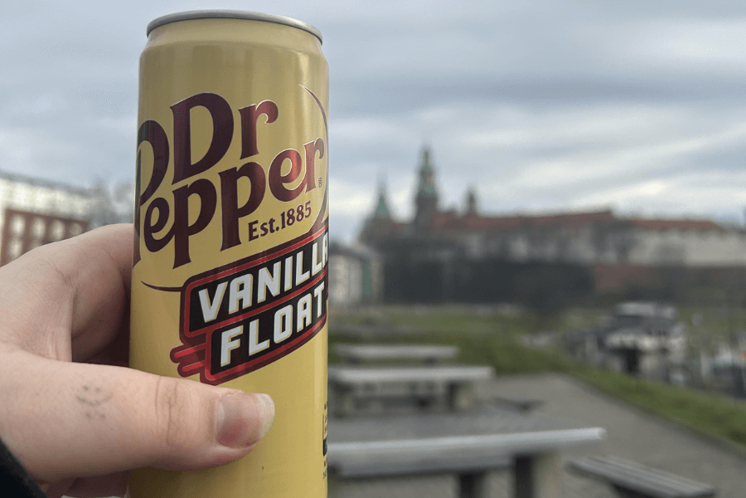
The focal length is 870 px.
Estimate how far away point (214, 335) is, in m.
0.268
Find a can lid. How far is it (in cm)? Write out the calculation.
Pixel: (231, 17)
Endpoints: (153, 20), (319, 31)
Span in the image = sqrt((319 - 153)^2 + (31 - 20)^2) = 166 px
Physical span ≈ 5.2 cm
Depth = focal length * physical span / span in the image = 870 * 5.2 / 166 = 27.3 cm
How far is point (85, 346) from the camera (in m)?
0.309
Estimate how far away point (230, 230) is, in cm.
26.8
